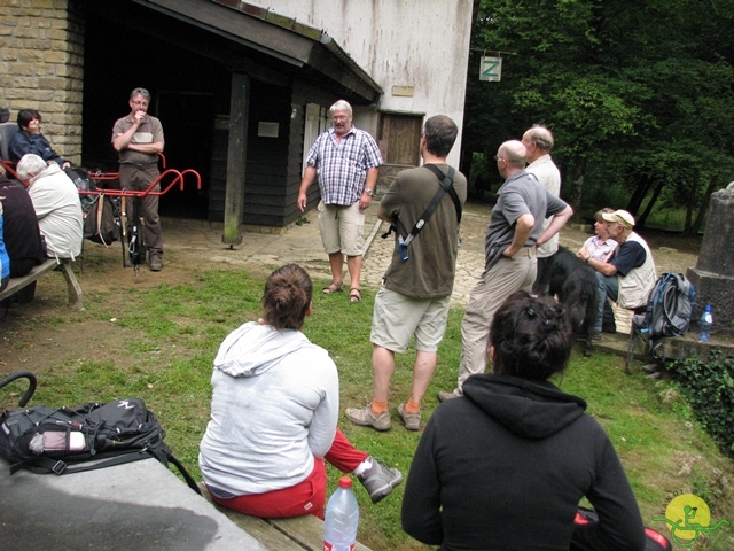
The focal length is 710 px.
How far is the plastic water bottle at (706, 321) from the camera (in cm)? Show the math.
Endpoints: (707, 304), (704, 342)
True size ≈ 32.5 cm
Apparent size = sqrt((707 - 704)^2 + (342 - 304)^2) = 38 px
Depth = focal length * true size / apparent size = 710 * 32.5 / 38 = 607.2 cm
